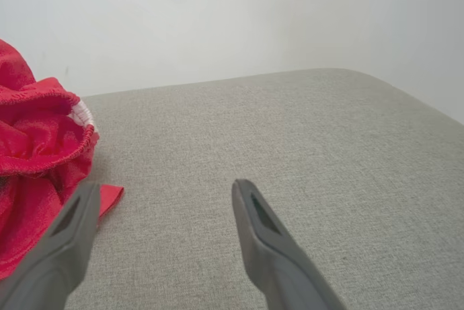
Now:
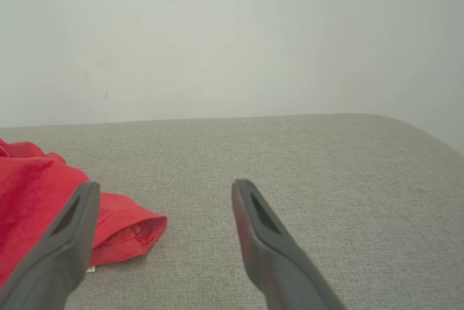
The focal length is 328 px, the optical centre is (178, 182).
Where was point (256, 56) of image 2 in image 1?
[214, 18]
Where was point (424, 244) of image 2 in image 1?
[375, 185]
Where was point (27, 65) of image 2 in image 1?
out of view
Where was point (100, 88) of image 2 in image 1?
[58, 64]
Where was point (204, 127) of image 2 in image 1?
[164, 93]
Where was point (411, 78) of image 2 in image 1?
[369, 29]
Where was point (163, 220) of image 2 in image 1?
[120, 186]
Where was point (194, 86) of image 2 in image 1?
[155, 54]
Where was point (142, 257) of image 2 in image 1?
[100, 224]
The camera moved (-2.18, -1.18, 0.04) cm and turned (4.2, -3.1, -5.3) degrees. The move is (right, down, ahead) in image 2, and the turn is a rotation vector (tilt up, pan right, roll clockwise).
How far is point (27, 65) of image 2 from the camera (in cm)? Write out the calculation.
Same point in image 1: out of view, so can't triangulate
Estimated depth: about 62.9 cm
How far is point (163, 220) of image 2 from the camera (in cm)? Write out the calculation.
Same point in image 1: (120, 186)
Lens distortion: small
Without the rotation = (120, 186) rotated by (-4.2, 3.1, 5.3) degrees = (137, 205)
Shift in x = 137 - 163 = -26 px
Pixels from centre = 137 - 178 = -41 px
Depth = (focal length * move right - pixels from centre * move ahead) / shift = (328 * (-2.18) - (-41) * 0.04) / (-26) = (-715.04 - (-1.64)) / (-26) = -713.4 / (-26) = 27.4 cm
